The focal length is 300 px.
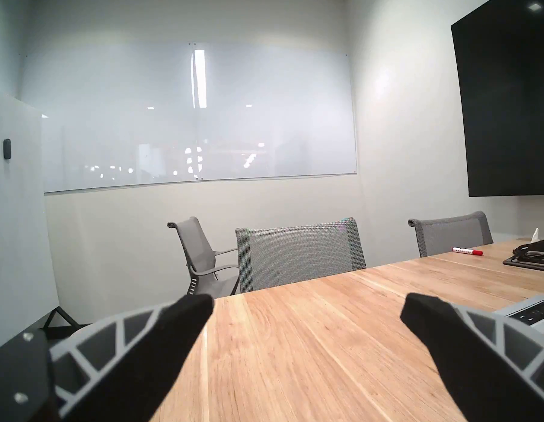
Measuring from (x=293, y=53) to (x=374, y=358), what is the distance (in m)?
2.892

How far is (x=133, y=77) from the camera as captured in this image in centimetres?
247.9

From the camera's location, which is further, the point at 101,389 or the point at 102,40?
the point at 102,40

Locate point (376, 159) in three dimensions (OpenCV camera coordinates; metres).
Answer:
(0.919, -0.467, 2.514)

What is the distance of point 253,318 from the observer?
0.651 meters

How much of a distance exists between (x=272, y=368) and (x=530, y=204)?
148.0cm

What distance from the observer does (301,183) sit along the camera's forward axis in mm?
2762

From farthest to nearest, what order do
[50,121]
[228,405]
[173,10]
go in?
[173,10], [50,121], [228,405]

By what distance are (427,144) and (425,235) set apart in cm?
102.2

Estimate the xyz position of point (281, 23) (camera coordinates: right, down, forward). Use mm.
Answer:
(63, -1799, 2711)

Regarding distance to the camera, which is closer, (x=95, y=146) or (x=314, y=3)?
(x=95, y=146)

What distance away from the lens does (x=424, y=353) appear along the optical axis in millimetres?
411

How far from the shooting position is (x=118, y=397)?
70 mm

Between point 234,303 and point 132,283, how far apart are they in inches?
81.79

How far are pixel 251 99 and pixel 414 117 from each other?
1429mm

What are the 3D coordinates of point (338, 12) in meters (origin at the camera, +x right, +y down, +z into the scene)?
(0.643, -2.047, 2.820)

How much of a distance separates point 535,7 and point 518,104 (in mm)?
432

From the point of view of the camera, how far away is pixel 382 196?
8.171ft

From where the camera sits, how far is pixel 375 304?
63.9cm

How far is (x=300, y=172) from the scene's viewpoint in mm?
2762

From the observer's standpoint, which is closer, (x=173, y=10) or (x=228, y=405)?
(x=228, y=405)

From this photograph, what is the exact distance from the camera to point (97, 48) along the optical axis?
2.412 meters

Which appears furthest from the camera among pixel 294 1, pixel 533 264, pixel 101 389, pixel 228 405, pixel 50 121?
pixel 294 1
